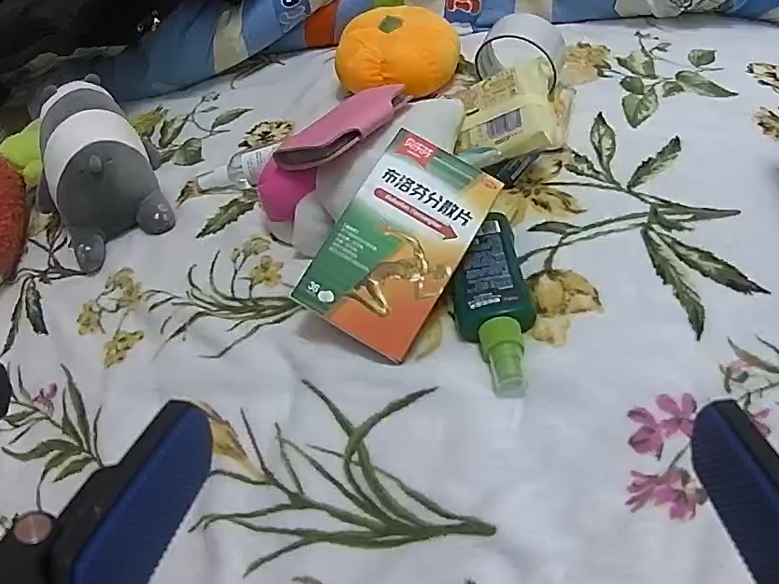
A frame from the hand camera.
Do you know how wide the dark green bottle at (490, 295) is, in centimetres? 5.1 centimetres.
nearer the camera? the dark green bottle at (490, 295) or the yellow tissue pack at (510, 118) The dark green bottle.
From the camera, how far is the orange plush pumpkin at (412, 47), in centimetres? 59.9 centimetres.
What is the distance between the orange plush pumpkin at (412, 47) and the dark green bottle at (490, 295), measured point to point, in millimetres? 339 millimetres.
